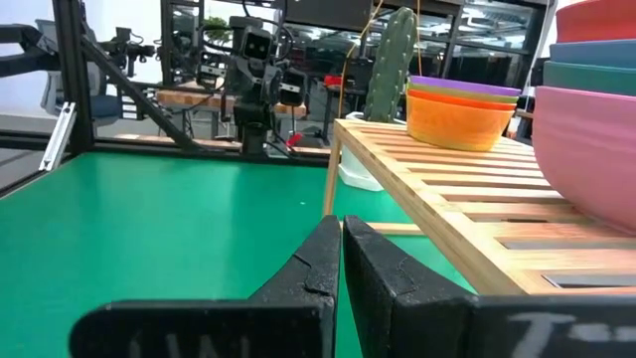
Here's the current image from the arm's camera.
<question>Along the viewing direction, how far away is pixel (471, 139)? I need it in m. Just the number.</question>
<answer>0.336</answer>
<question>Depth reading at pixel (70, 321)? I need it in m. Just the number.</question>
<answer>0.281</answer>
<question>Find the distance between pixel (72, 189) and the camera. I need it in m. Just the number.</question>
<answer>0.524</answer>
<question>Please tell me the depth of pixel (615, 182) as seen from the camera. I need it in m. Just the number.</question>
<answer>0.159</answer>
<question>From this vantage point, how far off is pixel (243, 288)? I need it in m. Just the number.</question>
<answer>0.348</answer>
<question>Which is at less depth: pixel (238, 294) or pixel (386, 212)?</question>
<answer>pixel (238, 294)</answer>
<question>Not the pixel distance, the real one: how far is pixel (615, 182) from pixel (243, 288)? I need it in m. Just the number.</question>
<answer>0.317</answer>
